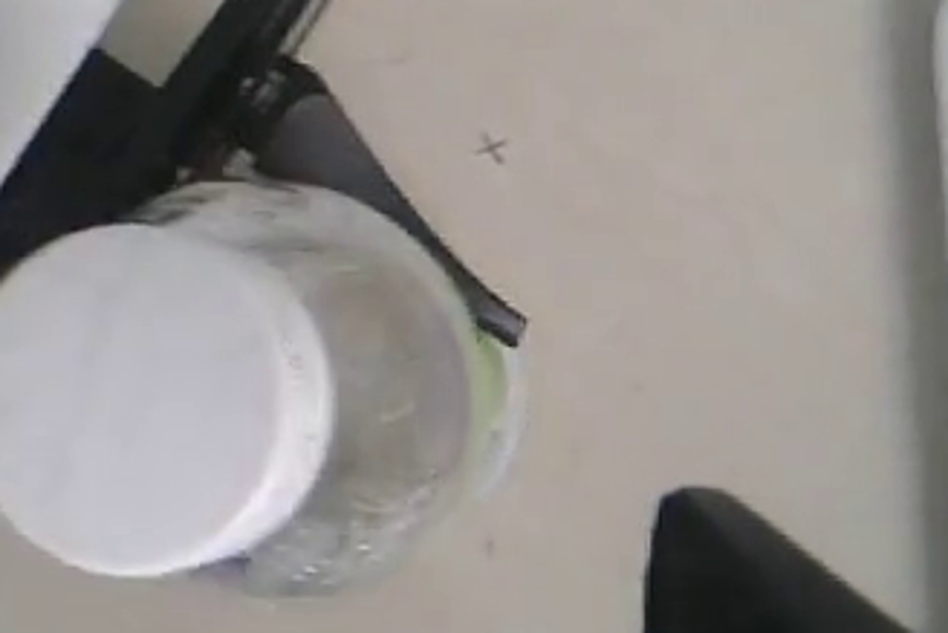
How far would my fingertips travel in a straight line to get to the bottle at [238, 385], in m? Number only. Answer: 0.036
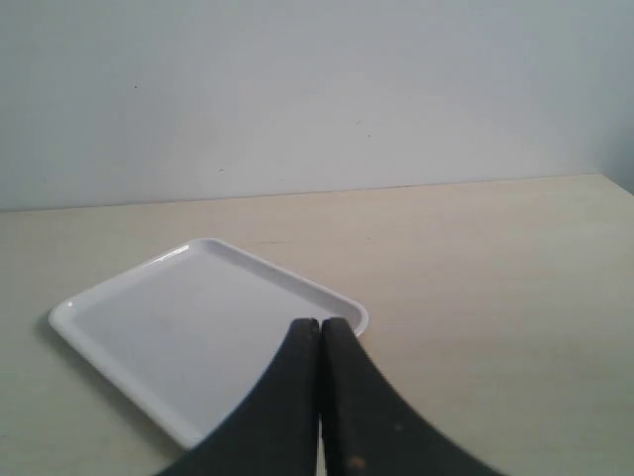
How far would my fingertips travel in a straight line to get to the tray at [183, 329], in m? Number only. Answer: 0.359
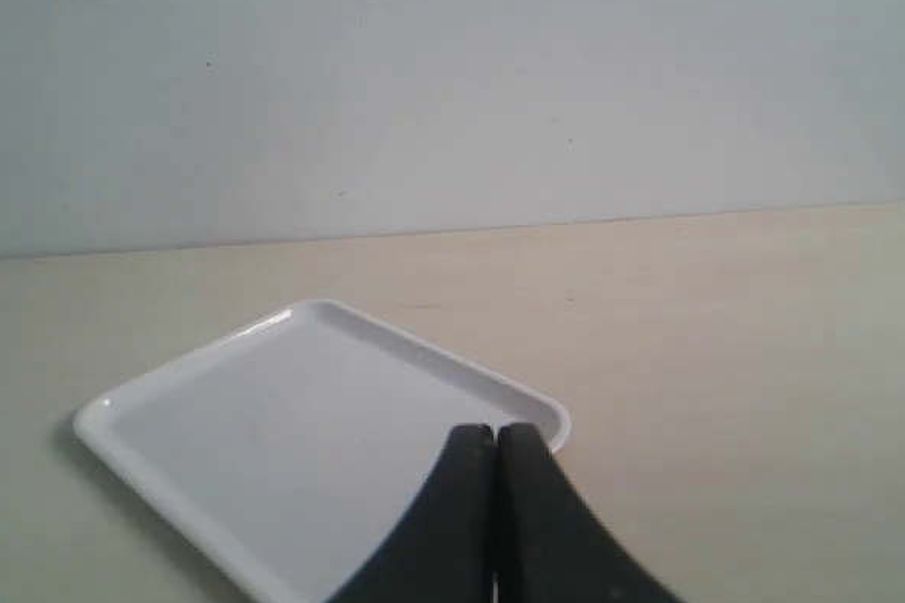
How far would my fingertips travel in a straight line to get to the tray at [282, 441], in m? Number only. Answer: 0.359
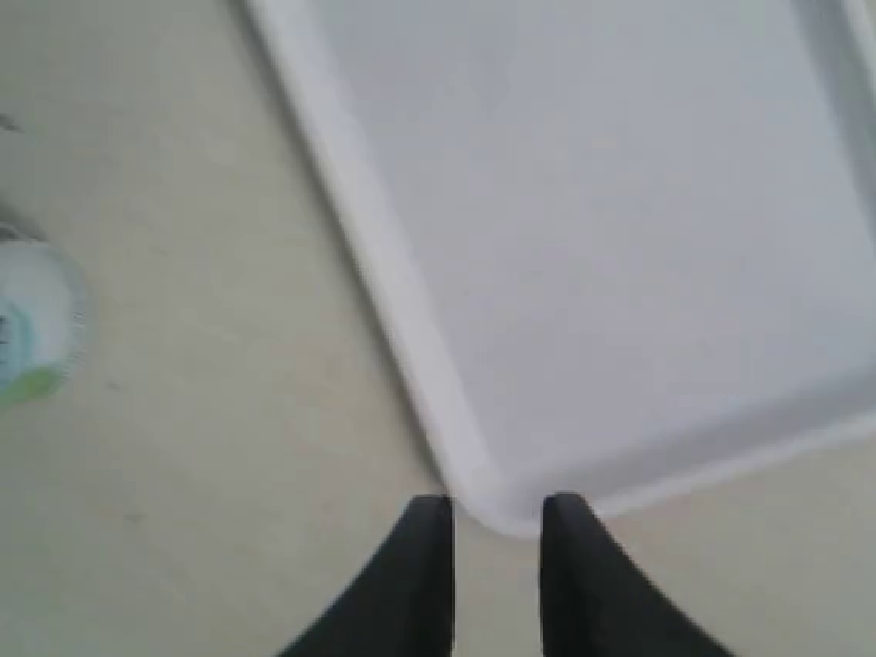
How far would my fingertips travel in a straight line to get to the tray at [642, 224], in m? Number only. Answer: 0.190
